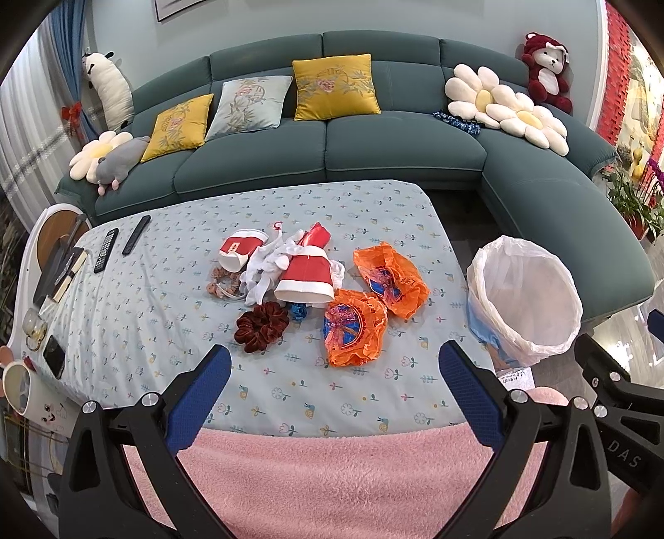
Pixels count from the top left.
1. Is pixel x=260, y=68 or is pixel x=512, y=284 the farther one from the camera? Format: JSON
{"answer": "pixel x=260, y=68"}
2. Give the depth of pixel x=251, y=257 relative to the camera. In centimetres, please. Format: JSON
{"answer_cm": 44.0}
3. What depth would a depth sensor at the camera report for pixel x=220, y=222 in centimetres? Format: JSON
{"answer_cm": 57.9}
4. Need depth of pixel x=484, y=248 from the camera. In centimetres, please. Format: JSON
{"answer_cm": 41.7}
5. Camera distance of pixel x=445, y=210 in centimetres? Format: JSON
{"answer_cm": 121.9}
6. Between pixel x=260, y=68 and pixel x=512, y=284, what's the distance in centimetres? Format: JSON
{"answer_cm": 162.2}
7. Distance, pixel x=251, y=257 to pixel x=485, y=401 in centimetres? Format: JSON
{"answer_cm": 42.7}
